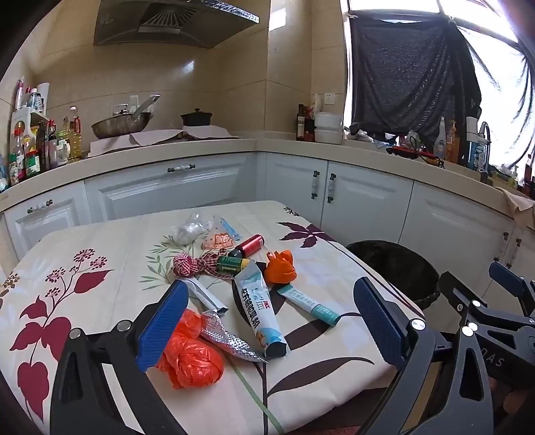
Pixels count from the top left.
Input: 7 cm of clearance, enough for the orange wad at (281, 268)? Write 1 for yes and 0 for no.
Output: 1
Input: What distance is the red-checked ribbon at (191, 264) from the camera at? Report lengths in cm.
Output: 26.4
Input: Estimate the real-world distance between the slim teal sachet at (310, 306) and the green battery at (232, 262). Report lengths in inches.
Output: 4.9
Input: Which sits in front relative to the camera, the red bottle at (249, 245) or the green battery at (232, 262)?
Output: green battery
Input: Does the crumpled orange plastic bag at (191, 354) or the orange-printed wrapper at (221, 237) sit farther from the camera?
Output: orange-printed wrapper
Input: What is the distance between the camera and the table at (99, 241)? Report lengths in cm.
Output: 33.9
